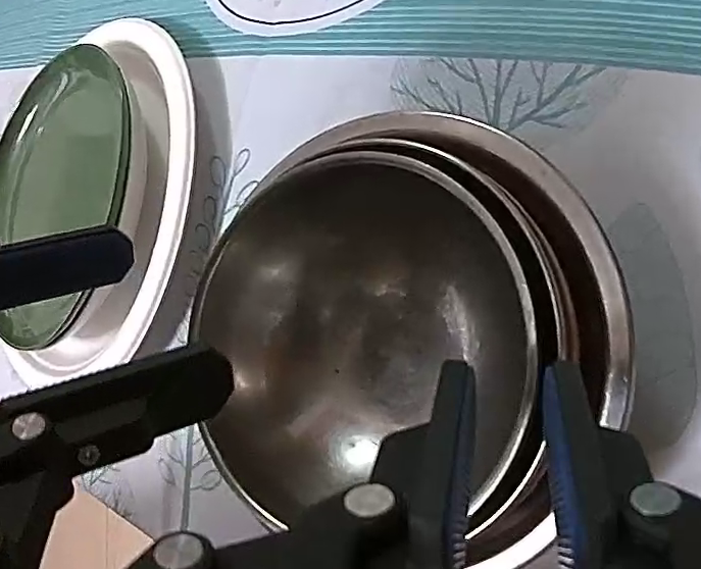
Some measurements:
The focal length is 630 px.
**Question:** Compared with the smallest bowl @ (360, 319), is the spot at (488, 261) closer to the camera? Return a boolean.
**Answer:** True

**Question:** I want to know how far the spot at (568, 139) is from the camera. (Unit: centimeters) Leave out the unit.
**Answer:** 21.5

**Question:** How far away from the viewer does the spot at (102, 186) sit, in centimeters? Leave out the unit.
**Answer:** 32.3

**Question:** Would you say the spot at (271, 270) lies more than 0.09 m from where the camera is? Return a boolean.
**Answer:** True

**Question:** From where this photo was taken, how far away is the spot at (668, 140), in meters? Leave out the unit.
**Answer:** 0.195

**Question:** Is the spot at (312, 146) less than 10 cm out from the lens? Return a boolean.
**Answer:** False

